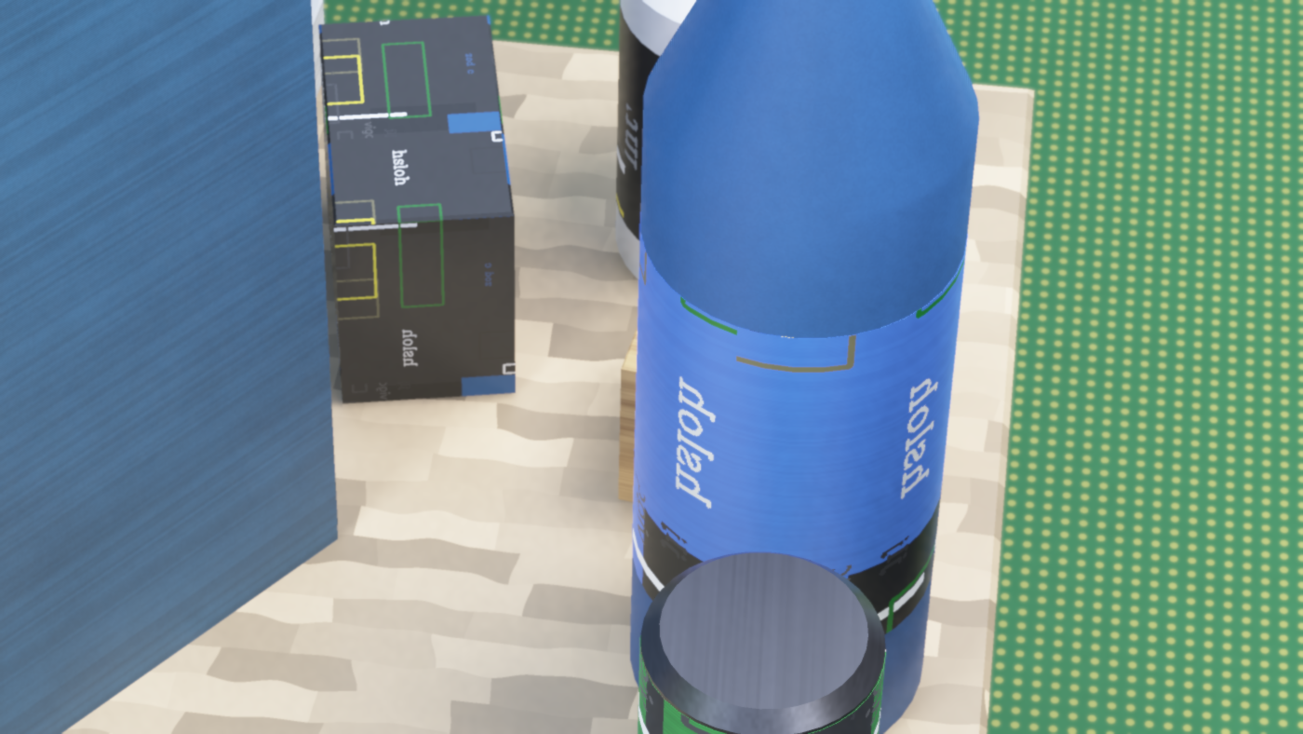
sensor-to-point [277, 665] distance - 103cm
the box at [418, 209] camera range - 105cm
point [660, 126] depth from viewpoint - 89cm
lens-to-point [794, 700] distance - 85cm
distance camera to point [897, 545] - 96cm
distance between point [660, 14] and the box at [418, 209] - 8cm
